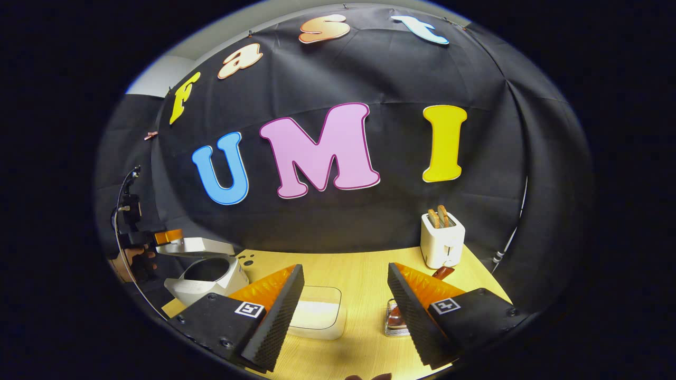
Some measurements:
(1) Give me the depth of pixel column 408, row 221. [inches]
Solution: Pixel column 408, row 221 sits about 23.9 inches away.
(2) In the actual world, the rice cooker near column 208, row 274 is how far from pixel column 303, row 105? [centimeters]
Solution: 68.4 centimeters or so.
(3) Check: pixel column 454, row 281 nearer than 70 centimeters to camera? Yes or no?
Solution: yes
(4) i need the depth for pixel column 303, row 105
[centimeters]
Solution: Around 46.0 centimeters.
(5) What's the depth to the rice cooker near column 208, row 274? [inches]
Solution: 14.2 inches or so.
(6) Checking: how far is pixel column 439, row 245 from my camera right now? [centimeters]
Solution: That's 43.7 centimeters.
